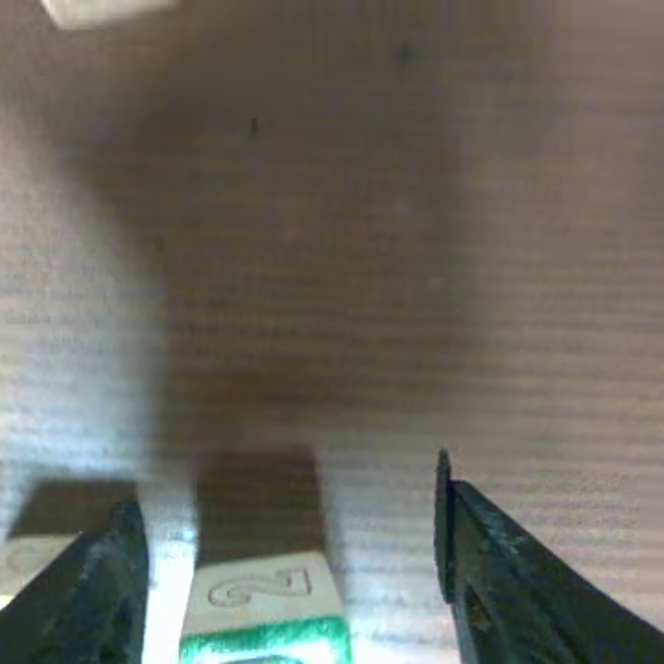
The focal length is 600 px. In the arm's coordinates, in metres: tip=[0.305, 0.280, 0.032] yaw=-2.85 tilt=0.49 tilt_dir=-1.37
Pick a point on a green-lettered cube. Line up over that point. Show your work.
Green-lettered cube: at (262, 618)
Where the gripper would land: (271, 497)
Error right in the image ≈ -0.002 m
Error up in the image ≈ -0.018 m
Image right, in the arm's axes = (cos(yaw), sin(yaw)) = (cos(-2.85), sin(-2.85)) = (-0.958, -0.287)
Image up, in the arm's axes = (-sin(yaw), cos(yaw)) = (0.287, -0.958)
Move = error right × image right + error up × image up = -0.002 × (-0.958, -0.287) + (-0.018) × (0.287, -0.958) = (-0.003, 0.018) m
Target = tip + move = (0.305, 0.280) + (-0.003, 0.018) = (0.302, 0.298) m
Length of the move = √((-0.003)² + 0.018²) = 0.018 m
Lined up already (within 0.02 m)? 0.018 < 0.02, so yes
